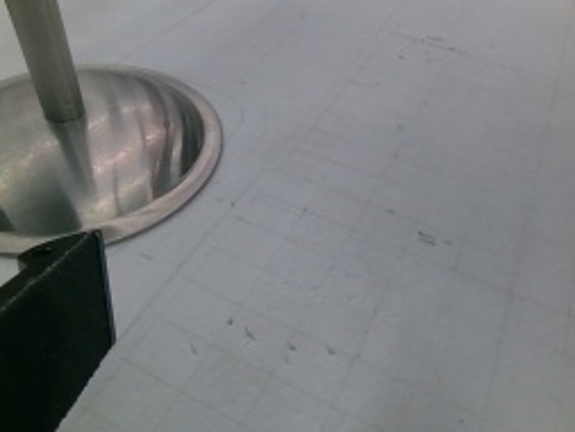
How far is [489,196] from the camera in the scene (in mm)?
249

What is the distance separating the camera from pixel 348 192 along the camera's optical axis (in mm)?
245

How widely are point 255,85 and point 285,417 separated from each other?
0.212 metres

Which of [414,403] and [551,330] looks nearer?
[414,403]

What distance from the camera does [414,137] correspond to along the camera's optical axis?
0.282m

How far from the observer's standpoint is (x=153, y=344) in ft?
0.581

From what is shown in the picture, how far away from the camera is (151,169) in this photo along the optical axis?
0.239 metres

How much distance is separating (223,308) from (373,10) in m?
0.316

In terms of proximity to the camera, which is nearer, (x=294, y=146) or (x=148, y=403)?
(x=148, y=403)

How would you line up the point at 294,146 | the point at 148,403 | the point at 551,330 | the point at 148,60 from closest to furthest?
the point at 148,403
the point at 551,330
the point at 294,146
the point at 148,60

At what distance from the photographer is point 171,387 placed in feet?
0.544

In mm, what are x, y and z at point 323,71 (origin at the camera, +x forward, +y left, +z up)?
(331, -24, 96)

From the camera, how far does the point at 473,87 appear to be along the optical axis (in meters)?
0.330

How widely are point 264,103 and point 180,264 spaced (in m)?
0.131

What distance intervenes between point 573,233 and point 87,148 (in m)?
0.238

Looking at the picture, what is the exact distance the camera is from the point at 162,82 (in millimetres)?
290

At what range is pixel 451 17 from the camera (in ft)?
1.359

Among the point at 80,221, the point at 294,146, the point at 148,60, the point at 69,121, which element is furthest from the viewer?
the point at 148,60

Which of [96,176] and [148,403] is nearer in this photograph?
[148,403]

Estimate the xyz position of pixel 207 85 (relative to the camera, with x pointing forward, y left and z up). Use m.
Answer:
(0.307, 0.049, 0.081)

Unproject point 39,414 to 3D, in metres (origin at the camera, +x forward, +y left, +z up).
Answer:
(0.072, 0.036, -0.029)

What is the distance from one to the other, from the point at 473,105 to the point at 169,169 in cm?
19.6

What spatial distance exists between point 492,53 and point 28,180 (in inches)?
12.77
